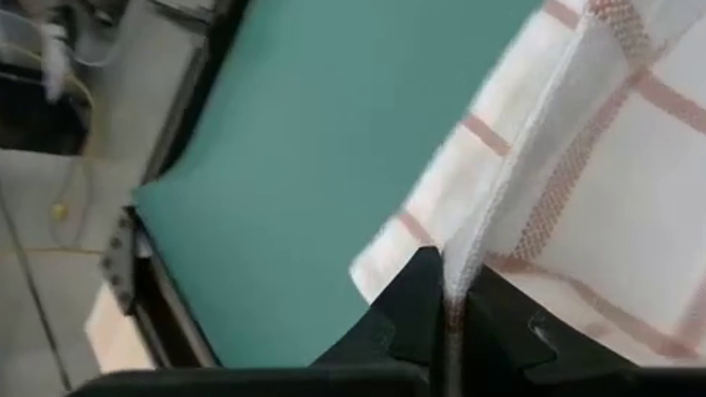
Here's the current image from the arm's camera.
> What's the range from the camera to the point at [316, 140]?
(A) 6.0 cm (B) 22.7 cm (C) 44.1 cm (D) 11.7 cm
B
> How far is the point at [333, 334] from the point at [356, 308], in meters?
0.018 m
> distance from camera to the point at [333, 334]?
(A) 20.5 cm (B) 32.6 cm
A
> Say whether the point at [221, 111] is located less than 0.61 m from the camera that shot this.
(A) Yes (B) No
A
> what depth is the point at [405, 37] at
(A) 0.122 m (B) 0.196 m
B
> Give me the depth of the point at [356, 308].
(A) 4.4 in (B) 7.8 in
B
